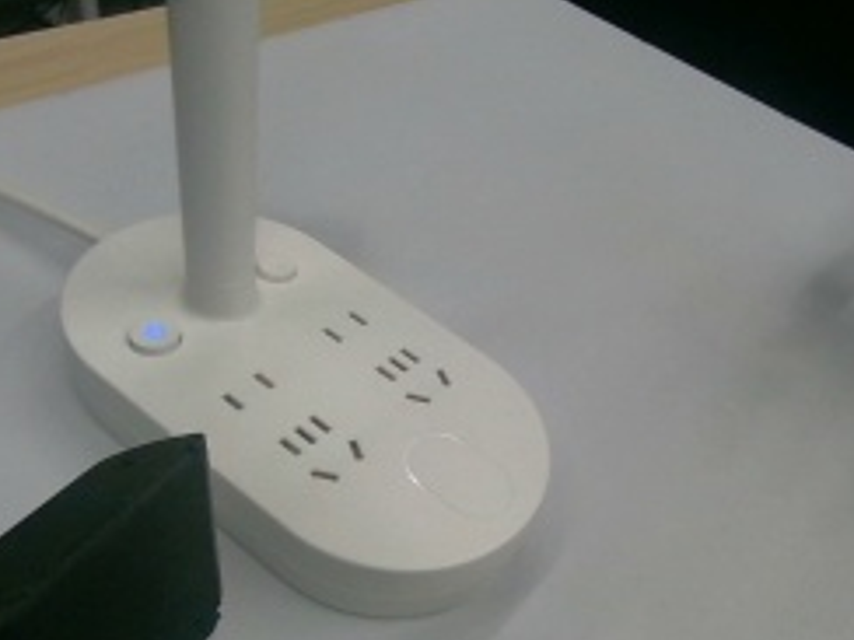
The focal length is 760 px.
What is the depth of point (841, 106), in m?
0.72
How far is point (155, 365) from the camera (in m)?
0.23
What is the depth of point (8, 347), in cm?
26.3
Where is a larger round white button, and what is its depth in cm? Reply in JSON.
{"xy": [449, 473], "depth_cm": 23.3}
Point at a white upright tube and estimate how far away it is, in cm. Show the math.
Position in the image: (215, 145)
Edge pixels: (180, 157), (253, 157)
Apparent size = 253 − 180 = 73 px
Actual size ≈ 2.0 cm
Distance = focal length × actual size ÷ apparent size = 760 × 2.0 ÷ 73 = 20.8 cm
